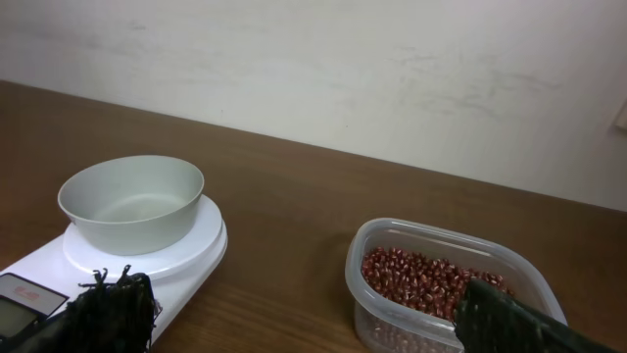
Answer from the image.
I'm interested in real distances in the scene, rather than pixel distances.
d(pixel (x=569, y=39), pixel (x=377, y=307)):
0.512 m.
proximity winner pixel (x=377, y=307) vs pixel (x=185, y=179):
Pixel (x=377, y=307).
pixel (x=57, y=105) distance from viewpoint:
0.681 m.
